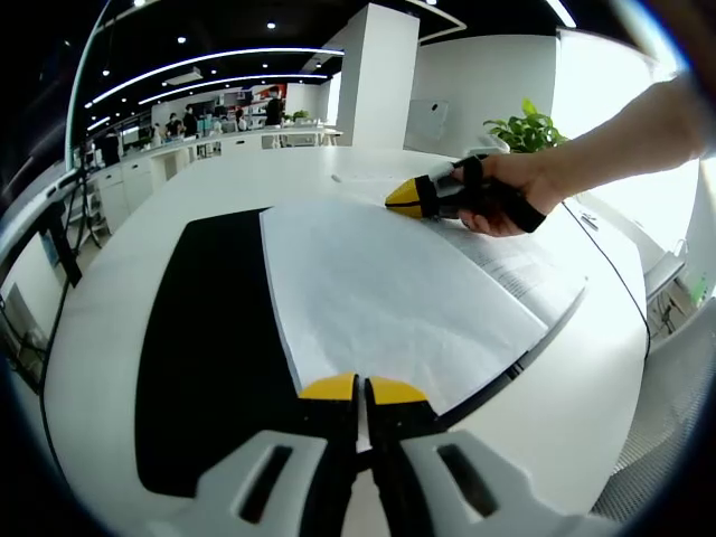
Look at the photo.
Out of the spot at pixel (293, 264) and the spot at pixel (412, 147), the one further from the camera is the spot at pixel (412, 147).
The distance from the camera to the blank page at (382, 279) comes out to 0.19 m.
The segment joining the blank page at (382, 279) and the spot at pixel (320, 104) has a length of 7.62 m.
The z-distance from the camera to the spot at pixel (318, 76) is 5.20 m.
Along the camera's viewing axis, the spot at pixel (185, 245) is 0.22 m out.
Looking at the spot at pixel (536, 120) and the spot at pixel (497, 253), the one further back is the spot at pixel (536, 120).
